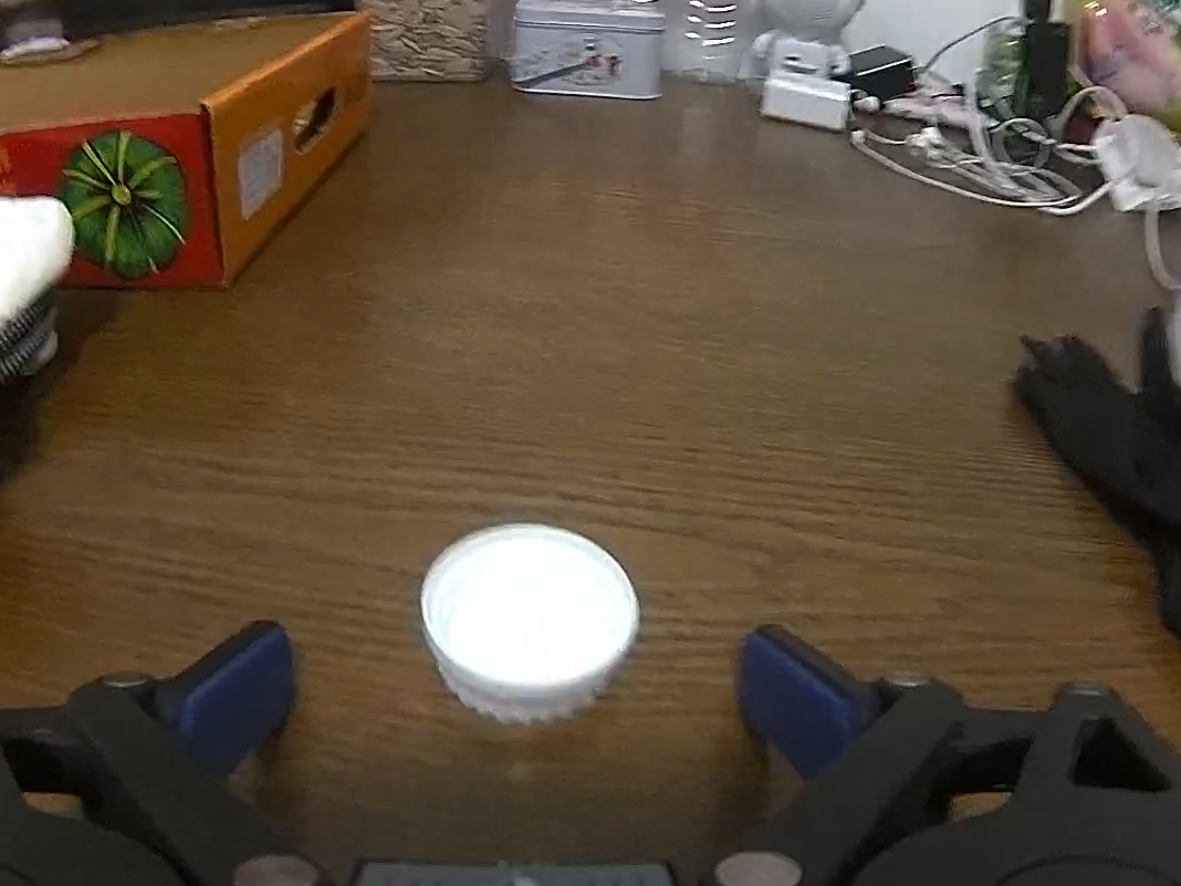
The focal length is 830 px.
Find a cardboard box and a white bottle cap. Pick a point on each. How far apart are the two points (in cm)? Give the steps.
Cardboard box: at (176, 146), depth: about 25.3 cm
White bottle cap: at (532, 615), depth: about 15.1 cm
Difference in the image plane: about 17.8 cm
Depth difference = 25.3 - 15.1 = 10.2 cm
Straight-line distance = sqrt(difference in the image plane^2 + depth difference^2) = sqrt(17.8^2 + 10.2^2) = 20.5 cm
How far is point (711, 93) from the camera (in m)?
0.574
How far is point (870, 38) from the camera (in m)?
0.597
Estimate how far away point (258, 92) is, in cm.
28.4
